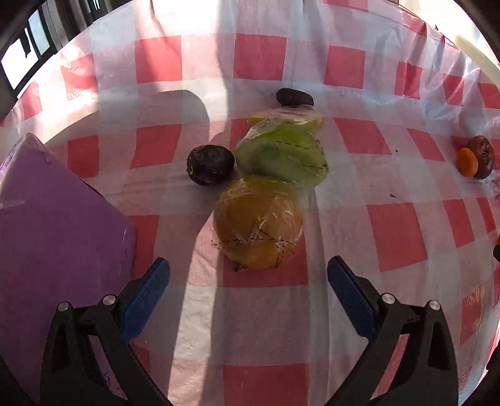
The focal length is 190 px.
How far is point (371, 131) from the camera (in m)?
0.17
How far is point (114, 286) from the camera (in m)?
0.10
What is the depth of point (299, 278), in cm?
11.7
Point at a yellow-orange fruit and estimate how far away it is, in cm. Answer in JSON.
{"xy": [257, 215], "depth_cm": 10.7}
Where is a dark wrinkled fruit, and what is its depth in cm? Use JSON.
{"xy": [211, 164], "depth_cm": 13.7}
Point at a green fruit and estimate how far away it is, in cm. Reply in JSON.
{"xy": [283, 151], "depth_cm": 10.5}
